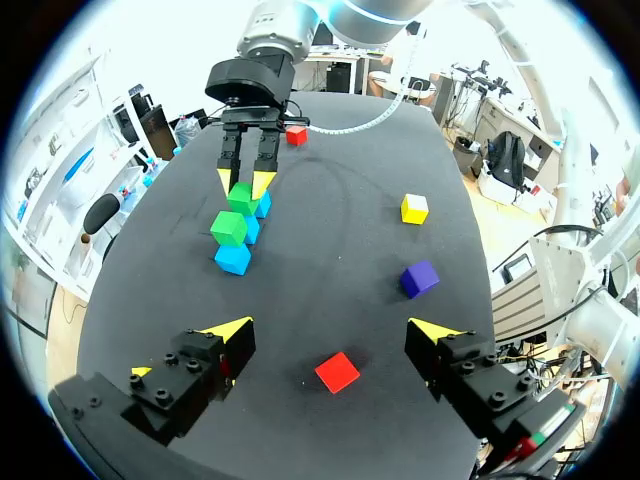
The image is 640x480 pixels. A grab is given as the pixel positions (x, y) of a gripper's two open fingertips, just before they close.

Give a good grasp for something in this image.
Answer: [[314, 386], [357, 356]]

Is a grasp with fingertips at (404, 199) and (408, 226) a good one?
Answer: Yes

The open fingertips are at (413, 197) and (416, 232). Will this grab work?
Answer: Yes

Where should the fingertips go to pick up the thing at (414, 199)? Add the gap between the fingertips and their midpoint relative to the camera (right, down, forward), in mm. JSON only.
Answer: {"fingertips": [[395, 210], [427, 215]], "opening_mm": 52, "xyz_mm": [120, -46, 290]}

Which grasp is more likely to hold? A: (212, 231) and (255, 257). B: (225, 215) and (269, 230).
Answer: A

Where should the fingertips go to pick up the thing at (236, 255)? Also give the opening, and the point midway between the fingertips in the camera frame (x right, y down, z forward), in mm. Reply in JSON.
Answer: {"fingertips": [[213, 242], [251, 247]], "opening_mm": 54, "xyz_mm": [-117, 0, 233]}

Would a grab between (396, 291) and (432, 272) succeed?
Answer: Yes

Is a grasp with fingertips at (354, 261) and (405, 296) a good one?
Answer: No

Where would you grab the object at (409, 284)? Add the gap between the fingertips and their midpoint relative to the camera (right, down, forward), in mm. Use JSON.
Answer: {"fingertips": [[391, 267], [439, 299]], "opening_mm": 72, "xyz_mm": [102, 46, 232]}

